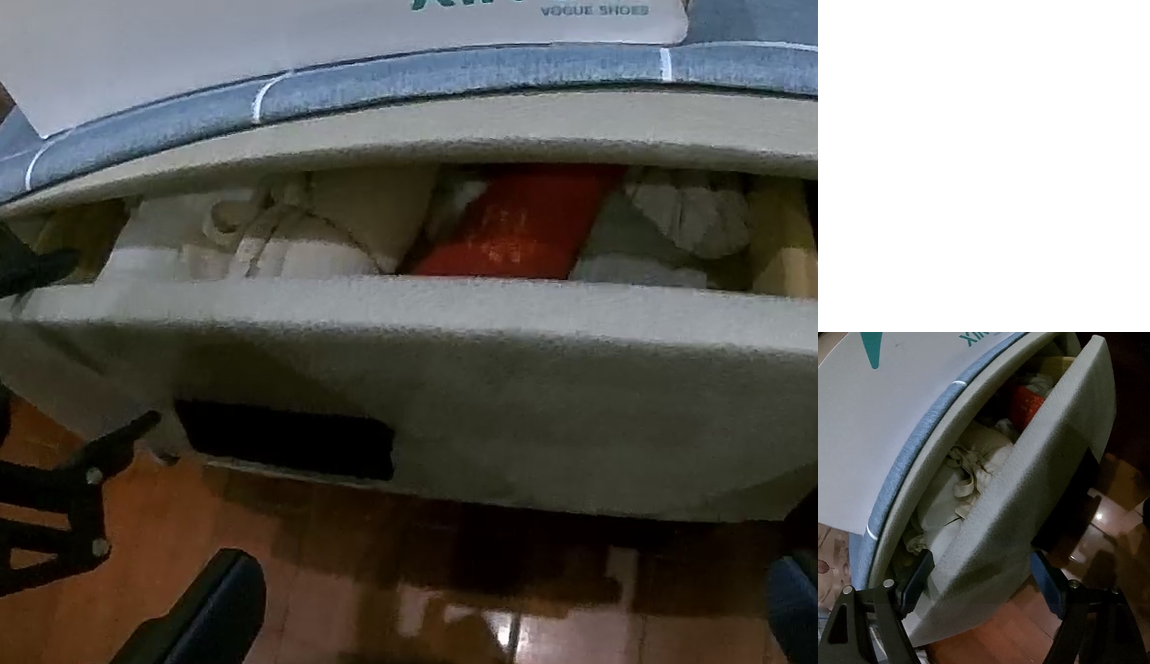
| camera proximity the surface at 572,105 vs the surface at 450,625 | The surface at 572,105. |
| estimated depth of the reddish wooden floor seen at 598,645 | 46 centimeters. |
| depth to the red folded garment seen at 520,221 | 22 centimeters. |
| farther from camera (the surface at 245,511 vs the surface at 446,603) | The surface at 245,511. |
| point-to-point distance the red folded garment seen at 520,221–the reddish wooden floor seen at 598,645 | 41 centimeters. |
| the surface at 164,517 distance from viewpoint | 65 centimeters. |
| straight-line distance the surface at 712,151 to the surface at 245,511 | 61 centimeters. |
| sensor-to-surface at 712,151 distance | 12 centimeters. |
